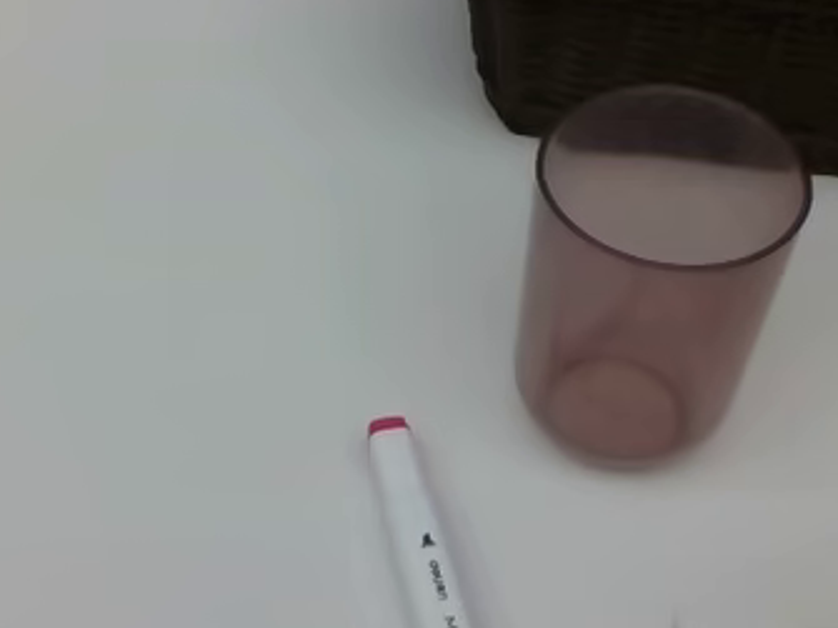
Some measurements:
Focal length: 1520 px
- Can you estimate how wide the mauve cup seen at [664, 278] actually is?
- About 59 millimeters.
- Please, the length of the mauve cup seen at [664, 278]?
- It measures roughly 100 millimeters.
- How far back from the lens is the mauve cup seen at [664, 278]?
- It's 343 millimeters away.
